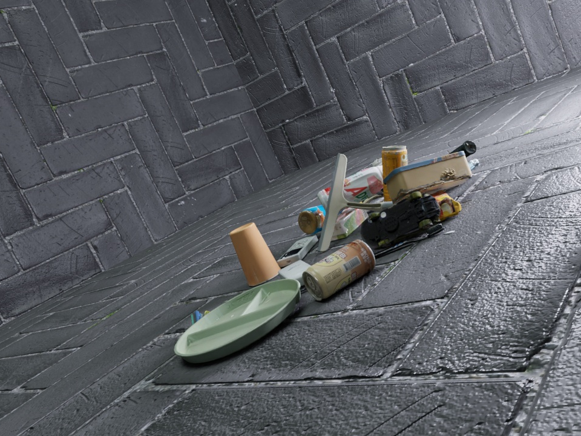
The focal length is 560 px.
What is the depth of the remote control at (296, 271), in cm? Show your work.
Edges: (279, 271), (303, 281)
Actual span across the line of sight ≈ 5.3 cm
Span in pixels = √((303 - 279)² + (281 - 271)²) = 26 px
Depth = focal length × actual span / span in pixels = 560 × 5.3 / 26 = 114.2 cm
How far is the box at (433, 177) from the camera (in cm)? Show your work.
Edges: (387, 188), (470, 166)
Actual span across the line of sight ≈ 17.7 cm
Span in pixels = √((470 - 387)² + (188 - 166)²) = 86 px
Depth = focal length × actual span / span in pixels = 560 × 17.7 / 86 = 115.3 cm
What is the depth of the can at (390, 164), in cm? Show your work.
Edges: (388, 145), (390, 200)
Actual span across the line of sight ≈ 12.5 cm
Span in pixels = √((390 - 388)² + (200 - 145)²) = 55 px
Depth = focal length × actual span / span in pixels = 560 × 12.5 / 55 = 127.3 cm
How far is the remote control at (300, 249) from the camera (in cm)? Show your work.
Edges: (281, 268), (314, 235)
Actual span across the line of sight ≈ 11.0 cm
Span in pixels = √((314 - 281)² + (268 - 235)²) = 47 px
Depth = focal length × actual span / span in pixels = 560 × 11.0 / 47 = 131.1 cm
